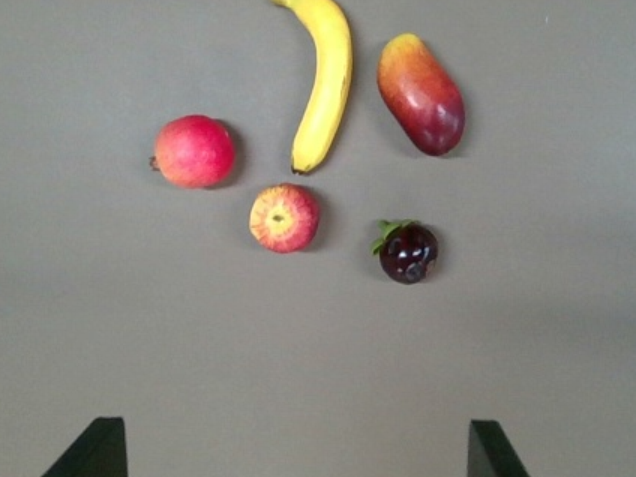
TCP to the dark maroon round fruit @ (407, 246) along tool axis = 16.0 in
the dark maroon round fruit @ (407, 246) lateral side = right
